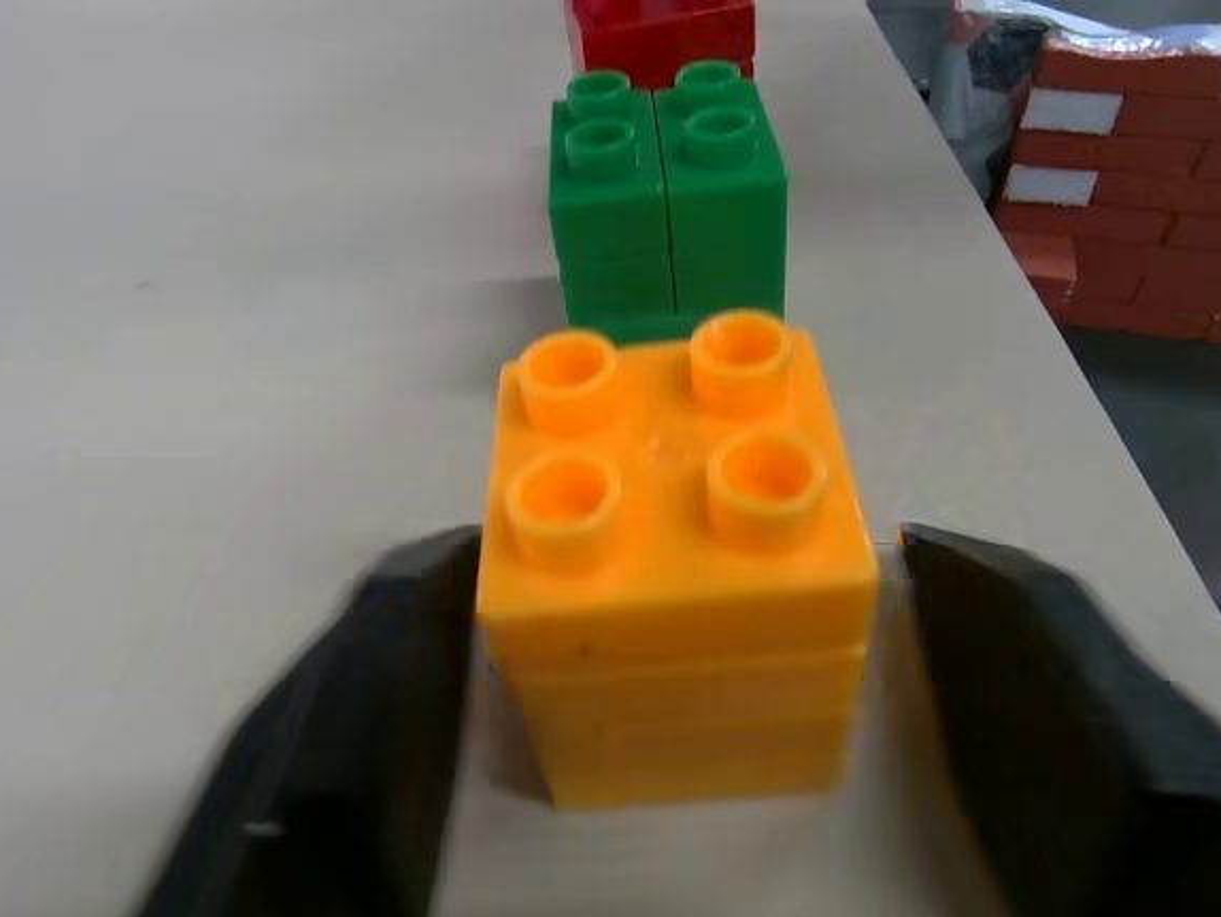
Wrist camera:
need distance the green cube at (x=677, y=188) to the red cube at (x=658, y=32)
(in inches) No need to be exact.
Approximately 2 inches.
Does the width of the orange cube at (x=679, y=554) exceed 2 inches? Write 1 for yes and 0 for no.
0
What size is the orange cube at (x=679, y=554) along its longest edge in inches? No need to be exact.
Approximately 2 inches.
